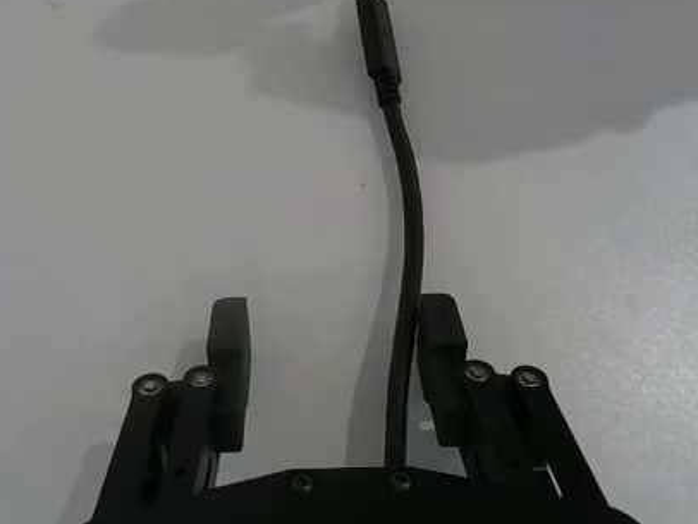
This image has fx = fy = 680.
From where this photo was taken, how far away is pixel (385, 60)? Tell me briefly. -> About 204 millimeters from the camera.
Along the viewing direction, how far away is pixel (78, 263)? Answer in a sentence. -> It's roughly 193 millimeters from the lens.
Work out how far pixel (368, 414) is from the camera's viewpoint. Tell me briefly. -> About 182 millimeters.
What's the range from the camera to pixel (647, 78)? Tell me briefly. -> About 216 millimeters from the camera.
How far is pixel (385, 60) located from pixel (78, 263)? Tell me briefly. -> Around 109 millimeters, point to point.
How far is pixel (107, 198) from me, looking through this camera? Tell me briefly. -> Looks like 200 millimeters.
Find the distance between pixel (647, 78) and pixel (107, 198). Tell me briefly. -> Roughly 170 millimeters.
